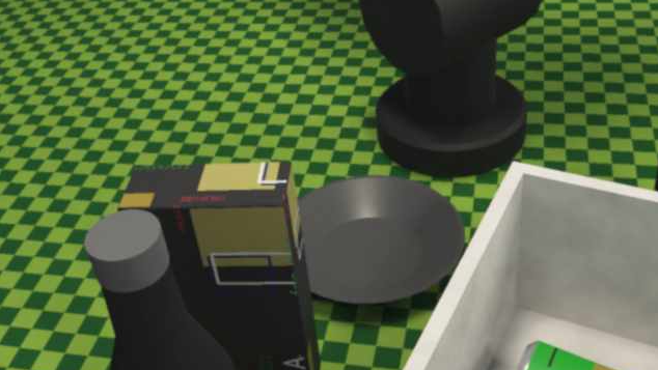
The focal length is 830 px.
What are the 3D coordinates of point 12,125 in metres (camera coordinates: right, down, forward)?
(-0.319, -0.060, 0.828)

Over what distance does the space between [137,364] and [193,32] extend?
2.154 ft

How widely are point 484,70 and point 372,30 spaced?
0.314 ft

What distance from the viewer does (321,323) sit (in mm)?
587

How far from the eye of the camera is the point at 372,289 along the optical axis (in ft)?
1.974

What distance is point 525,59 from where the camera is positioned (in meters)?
0.836

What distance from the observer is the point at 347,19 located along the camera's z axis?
940 millimetres

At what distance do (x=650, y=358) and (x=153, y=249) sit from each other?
35.8 centimetres

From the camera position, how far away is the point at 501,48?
2.815 ft

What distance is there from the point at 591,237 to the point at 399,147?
0.222m

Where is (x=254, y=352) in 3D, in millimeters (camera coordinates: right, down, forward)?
(-45, 101, 501)

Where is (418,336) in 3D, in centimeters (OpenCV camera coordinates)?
(6.1, 10.3, 57.1)

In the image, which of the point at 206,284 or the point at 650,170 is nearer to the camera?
the point at 206,284

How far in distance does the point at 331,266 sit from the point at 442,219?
92 mm

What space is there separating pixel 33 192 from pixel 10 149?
8.2cm

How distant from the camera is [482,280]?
1.542 feet

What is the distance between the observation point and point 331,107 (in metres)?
0.801

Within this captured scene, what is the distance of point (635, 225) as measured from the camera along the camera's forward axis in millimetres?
493

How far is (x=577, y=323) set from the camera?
563 mm
